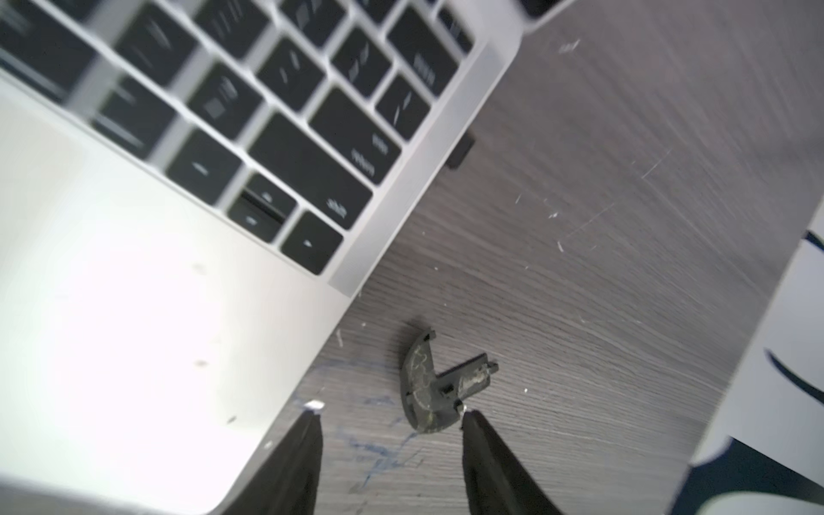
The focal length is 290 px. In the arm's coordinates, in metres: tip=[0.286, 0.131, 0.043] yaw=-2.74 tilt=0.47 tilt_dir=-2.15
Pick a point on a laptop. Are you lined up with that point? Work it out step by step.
Laptop: pixel (134, 312)
Spot straight below the gripper: (365, 362)
Error right in the picture ≈ -0.076 m
Error up in the picture ≈ 0.036 m
Picture right, in the arm's axes = (cos(yaw), sin(yaw)) = (cos(-2.74), sin(-2.74)) = (-0.920, -0.391)
Picture up, in the arm's axes = (-sin(yaw), cos(yaw)) = (0.391, -0.920)
Move = error right · picture right + error up · picture up = -0.076 · (-0.920, -0.391) + 0.036 · (0.391, -0.920) = (0.084, -0.003) m
Target = tip + move = (0.286, 0.131) + (0.084, -0.003) = (0.370, 0.128) m
Length of the move = √(0.084² + (-0.003)²) = 0.084 m
Lined up (within 0.02 m)? 0.084 ≥ 0.02, so no
